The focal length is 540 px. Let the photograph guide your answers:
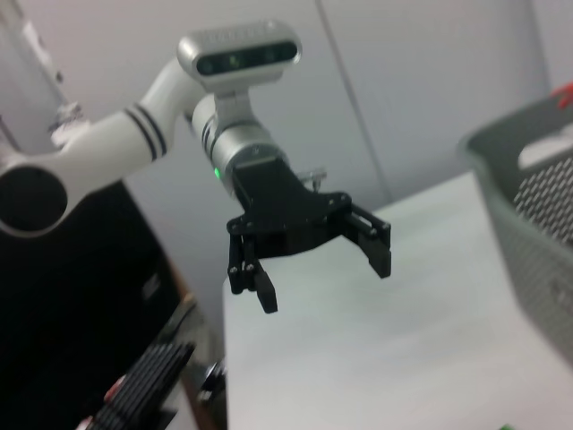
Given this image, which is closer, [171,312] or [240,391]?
[240,391]

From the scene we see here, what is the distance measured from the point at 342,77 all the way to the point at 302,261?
0.296 meters

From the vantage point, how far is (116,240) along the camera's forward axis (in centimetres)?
96.3

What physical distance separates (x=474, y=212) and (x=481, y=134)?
0.807 feet

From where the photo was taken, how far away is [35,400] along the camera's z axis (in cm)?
78.7

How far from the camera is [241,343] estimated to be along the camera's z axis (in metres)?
0.698

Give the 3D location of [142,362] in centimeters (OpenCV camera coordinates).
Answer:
(-28.8, 27.7, 105.3)

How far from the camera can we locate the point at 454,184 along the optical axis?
0.836 meters

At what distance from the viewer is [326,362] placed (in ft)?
1.965

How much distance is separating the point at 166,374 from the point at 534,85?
804mm

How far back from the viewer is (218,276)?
100.3 centimetres

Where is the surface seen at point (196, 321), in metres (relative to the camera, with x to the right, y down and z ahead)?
(-0.374, 0.402, 2.131)

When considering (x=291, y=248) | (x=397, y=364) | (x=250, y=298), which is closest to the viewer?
(x=291, y=248)

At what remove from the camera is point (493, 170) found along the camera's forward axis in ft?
1.763

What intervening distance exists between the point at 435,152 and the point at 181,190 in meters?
0.436

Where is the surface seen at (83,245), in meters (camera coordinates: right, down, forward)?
(-0.341, 0.045, 0.895)

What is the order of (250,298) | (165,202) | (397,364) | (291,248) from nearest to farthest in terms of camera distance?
(291,248)
(397,364)
(250,298)
(165,202)

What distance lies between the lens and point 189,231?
96.5 cm

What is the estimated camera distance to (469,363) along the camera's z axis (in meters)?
0.515

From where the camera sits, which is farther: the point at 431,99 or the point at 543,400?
the point at 431,99

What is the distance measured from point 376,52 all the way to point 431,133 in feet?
0.544

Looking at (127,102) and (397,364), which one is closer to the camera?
(397,364)

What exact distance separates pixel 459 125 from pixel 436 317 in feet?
1.387
